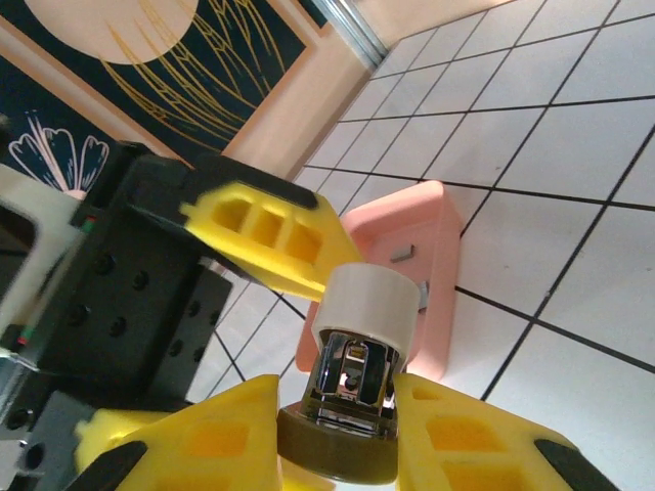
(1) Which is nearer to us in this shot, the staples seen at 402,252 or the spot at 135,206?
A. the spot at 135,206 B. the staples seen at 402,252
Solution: A. the spot at 135,206
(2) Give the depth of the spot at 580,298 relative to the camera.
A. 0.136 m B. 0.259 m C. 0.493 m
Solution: B. 0.259 m
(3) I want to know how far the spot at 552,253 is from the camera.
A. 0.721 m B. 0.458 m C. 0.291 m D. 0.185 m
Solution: C. 0.291 m
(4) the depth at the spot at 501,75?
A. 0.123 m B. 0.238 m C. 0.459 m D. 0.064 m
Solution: C. 0.459 m
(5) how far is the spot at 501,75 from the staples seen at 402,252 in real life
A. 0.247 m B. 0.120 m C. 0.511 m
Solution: A. 0.247 m
